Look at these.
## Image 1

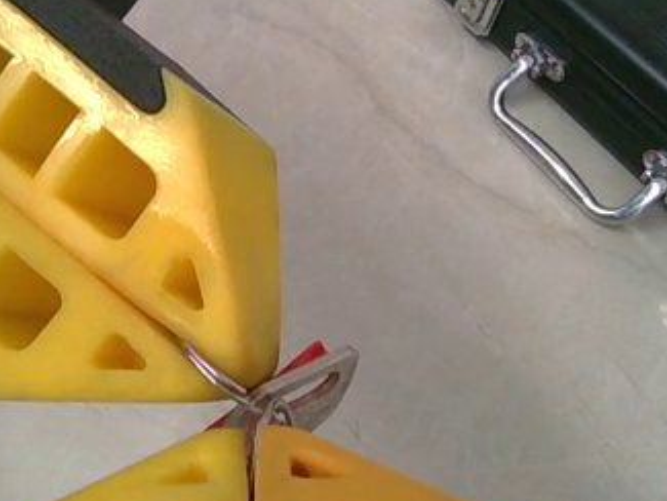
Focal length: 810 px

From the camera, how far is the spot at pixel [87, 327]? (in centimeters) about 9.7 centimeters
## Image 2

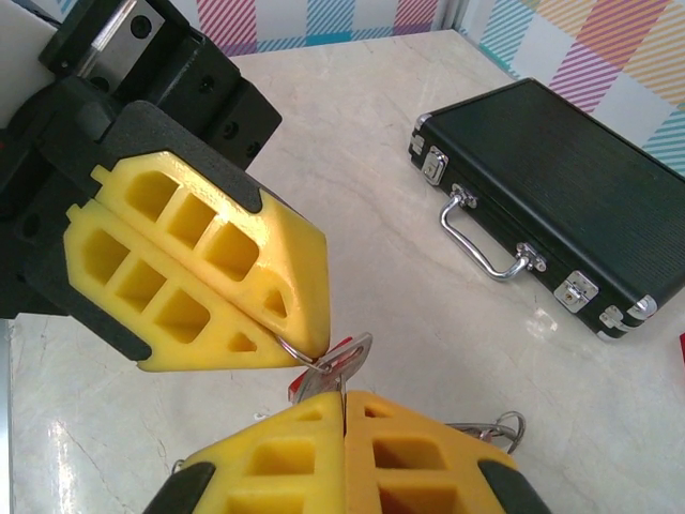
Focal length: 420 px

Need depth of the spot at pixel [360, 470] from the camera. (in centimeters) about 6.2 centimeters
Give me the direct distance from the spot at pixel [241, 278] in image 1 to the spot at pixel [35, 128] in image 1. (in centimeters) about 3.2 centimeters
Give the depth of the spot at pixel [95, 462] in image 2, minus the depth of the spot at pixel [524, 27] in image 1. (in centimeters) -16.1 centimeters
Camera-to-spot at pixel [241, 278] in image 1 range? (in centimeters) about 10.0 centimeters
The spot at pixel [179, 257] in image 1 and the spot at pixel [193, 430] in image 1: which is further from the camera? the spot at pixel [193, 430] in image 1
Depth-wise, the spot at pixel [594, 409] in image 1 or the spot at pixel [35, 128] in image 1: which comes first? the spot at pixel [35, 128] in image 1
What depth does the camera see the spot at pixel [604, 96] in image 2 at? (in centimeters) about 58.9 centimeters
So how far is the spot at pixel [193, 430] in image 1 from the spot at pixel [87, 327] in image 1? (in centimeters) about 25.0 centimeters
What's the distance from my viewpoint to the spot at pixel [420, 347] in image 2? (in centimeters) about 36.9 centimeters
